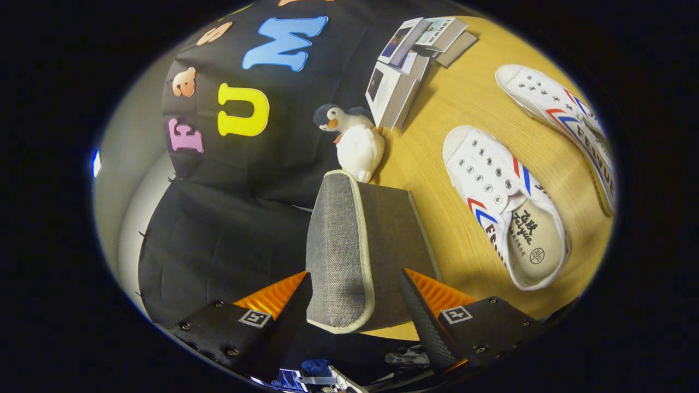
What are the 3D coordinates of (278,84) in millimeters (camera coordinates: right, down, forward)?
(-319, -576, 544)

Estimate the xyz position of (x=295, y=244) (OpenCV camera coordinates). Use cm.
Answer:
(-33.5, 26.8, 96.5)

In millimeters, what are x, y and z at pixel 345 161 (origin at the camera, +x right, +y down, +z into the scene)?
(-26, -138, 505)

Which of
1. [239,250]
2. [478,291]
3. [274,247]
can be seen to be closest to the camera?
[478,291]

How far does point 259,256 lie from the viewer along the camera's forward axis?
81.4 cm

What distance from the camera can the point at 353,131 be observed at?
1.536 ft

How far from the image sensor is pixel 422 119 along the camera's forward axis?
0.329m

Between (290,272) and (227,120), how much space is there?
956 millimetres

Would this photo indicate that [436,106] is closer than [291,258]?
Yes

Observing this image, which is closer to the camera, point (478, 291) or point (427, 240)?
point (478, 291)

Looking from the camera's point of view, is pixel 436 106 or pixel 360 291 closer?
pixel 360 291

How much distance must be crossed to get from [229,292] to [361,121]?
1016mm

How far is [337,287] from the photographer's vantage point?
0.168m

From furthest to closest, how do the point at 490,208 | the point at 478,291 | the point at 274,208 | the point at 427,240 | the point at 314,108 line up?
the point at 274,208 > the point at 314,108 > the point at 427,240 > the point at 478,291 > the point at 490,208

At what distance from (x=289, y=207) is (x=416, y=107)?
100.4 cm

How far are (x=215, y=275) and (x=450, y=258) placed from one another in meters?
0.970

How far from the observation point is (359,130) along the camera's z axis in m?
0.454

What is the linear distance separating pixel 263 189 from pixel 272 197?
10.4 centimetres

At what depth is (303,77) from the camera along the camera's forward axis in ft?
1.750

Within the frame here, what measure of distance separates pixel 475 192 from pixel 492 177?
28 millimetres

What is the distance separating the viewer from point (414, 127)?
35.8 cm

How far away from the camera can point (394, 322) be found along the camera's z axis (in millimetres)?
162

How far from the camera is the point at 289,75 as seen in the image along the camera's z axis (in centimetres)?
51.1
